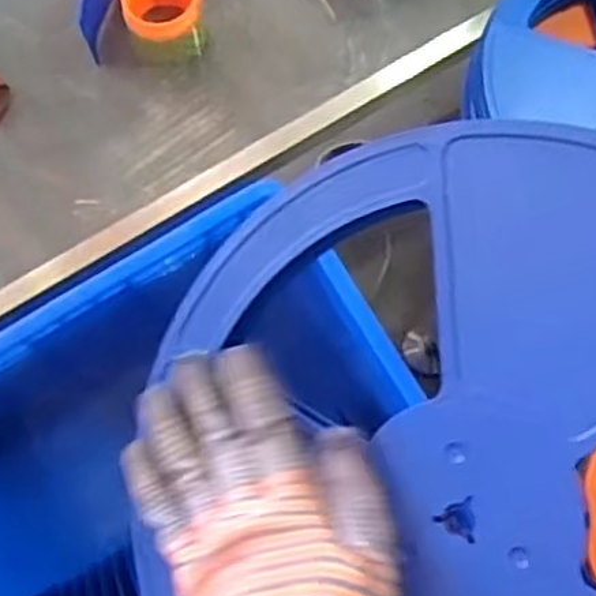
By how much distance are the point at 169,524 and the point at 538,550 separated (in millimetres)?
162

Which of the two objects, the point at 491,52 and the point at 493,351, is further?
the point at 491,52

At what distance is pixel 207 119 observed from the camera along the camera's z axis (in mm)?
906

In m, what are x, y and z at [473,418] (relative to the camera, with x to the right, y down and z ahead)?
(0.072, 0.049, 0.346)

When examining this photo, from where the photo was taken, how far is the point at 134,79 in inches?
36.19

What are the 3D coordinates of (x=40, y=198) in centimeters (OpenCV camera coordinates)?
(-26.9, -10.4, 89.6)

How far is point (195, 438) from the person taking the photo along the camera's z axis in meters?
0.382

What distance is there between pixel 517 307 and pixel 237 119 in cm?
61.8

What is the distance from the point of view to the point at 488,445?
342 mm

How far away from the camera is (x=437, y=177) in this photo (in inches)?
14.02

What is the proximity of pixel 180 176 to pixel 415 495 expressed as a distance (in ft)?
1.983

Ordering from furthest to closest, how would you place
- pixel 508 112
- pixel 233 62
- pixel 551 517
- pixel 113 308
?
pixel 233 62 → pixel 113 308 → pixel 508 112 → pixel 551 517

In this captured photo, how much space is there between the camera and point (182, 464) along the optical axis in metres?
0.384

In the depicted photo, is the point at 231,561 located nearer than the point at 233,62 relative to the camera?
Yes

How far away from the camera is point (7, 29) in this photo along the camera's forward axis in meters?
0.935

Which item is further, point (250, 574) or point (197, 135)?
point (197, 135)

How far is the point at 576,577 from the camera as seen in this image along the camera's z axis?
12.66 inches

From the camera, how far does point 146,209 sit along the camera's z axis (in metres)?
0.890

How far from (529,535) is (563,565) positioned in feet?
0.055

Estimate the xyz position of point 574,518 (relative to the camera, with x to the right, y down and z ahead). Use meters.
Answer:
(0.107, 0.085, 0.324)

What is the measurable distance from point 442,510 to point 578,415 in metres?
0.069

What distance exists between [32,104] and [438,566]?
73.6cm

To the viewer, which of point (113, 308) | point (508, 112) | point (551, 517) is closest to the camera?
point (551, 517)
